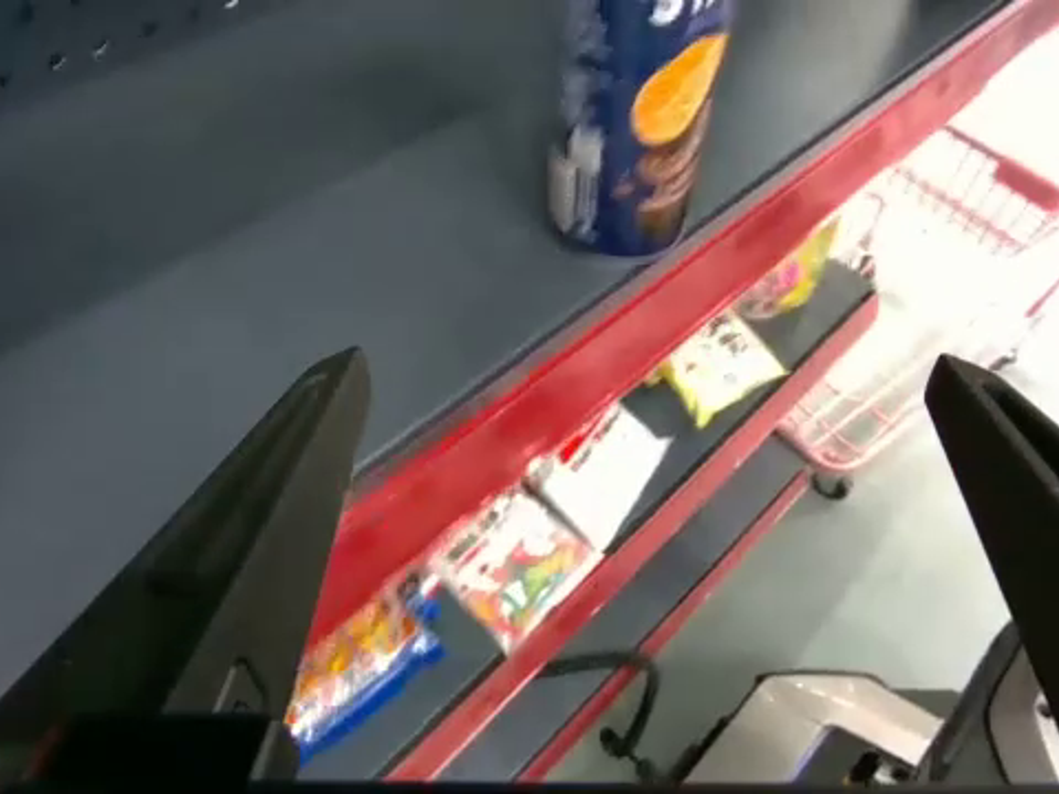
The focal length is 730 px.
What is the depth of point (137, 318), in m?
0.300
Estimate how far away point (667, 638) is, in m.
1.114
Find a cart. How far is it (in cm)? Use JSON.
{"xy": [1000, 206], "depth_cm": 80.6}
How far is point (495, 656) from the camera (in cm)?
63.5
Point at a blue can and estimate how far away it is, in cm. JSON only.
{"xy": [647, 45], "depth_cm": 25.8}
